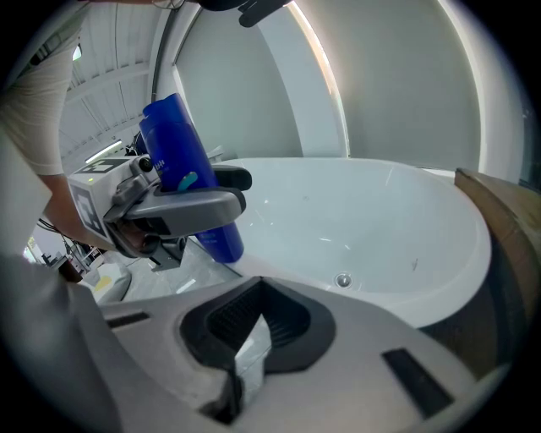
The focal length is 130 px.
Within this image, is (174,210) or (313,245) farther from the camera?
(313,245)

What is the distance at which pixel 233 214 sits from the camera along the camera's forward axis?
10.7cm

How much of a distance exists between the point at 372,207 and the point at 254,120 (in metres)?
1.001

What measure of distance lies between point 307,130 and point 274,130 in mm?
367

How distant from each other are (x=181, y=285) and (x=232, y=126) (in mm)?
1465

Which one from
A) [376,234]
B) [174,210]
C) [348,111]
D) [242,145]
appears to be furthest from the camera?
[242,145]

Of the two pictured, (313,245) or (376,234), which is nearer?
(376,234)

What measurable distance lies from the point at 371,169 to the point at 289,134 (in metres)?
0.599

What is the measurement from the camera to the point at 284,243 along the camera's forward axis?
2.350ft

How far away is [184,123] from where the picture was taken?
0.097 metres

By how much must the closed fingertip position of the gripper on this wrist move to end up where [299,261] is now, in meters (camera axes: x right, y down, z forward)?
(0.163, 0.171, 0.498)

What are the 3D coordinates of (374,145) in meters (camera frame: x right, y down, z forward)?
(0.547, -0.365, 0.499)

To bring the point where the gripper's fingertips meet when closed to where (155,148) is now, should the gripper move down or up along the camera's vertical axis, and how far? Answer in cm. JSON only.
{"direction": "up", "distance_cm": 11.1}

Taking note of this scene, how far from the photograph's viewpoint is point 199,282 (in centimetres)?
84.2

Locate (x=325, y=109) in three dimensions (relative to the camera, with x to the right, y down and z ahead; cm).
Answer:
(25.4, -47.7, 44.4)

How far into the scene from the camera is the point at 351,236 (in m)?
0.501

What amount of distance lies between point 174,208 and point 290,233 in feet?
2.234

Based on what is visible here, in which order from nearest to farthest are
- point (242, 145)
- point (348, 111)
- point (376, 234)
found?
point (376, 234)
point (348, 111)
point (242, 145)

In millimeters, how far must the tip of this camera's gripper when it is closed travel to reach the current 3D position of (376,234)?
537

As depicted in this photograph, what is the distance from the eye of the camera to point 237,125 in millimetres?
995

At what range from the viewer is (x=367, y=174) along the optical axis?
0.392 metres

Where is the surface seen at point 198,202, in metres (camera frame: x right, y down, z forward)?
(-0.052, -0.011, 0.089)

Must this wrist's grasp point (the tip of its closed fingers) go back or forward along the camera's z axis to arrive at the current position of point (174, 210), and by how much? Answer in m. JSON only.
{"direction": "back", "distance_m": 0.021}

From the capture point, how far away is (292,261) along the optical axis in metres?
0.621

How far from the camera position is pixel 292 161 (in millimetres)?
650

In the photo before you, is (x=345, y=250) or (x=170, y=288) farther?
(x=170, y=288)

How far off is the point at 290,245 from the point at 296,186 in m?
0.326
